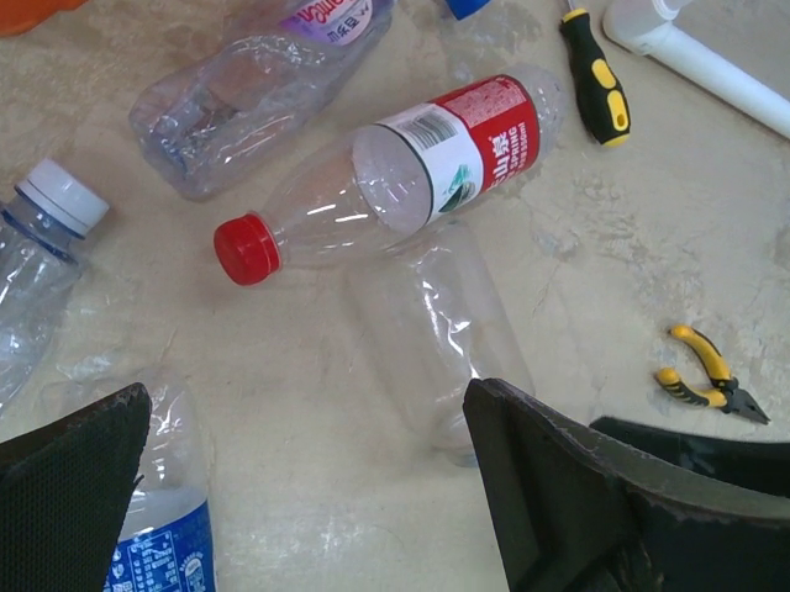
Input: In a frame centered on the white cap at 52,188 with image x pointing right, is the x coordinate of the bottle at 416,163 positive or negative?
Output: positive
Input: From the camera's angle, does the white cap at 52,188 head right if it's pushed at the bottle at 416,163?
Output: yes
